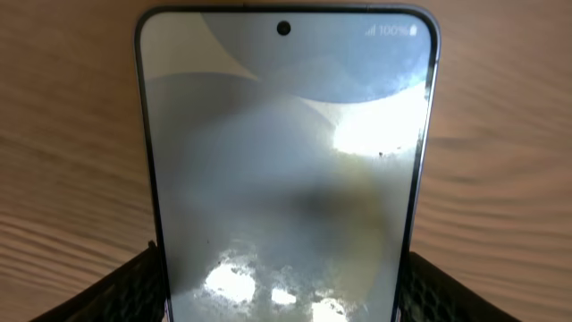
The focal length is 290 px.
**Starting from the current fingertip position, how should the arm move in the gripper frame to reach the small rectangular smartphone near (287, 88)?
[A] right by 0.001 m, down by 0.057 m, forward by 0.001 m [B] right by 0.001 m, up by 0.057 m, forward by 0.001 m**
[B] right by 0.001 m, up by 0.057 m, forward by 0.001 m

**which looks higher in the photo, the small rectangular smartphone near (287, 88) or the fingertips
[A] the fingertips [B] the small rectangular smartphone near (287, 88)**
[B] the small rectangular smartphone near (287, 88)

